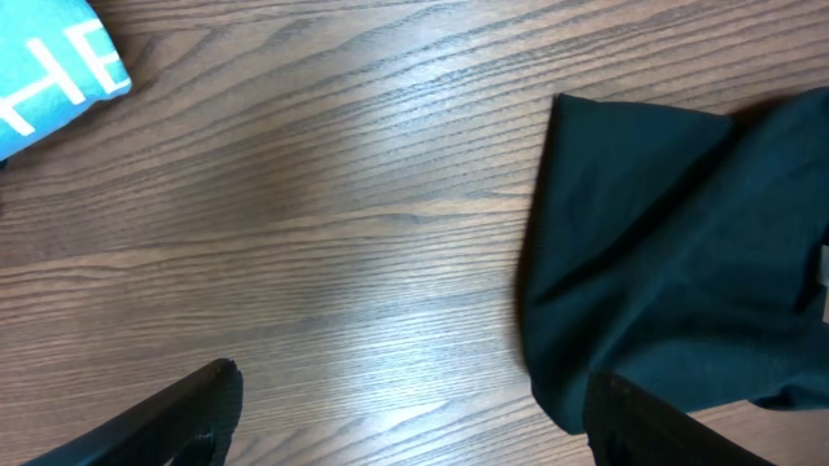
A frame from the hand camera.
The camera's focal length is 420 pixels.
the light blue T-shirt at (61, 66) distance (gripper tips) ... 208 mm
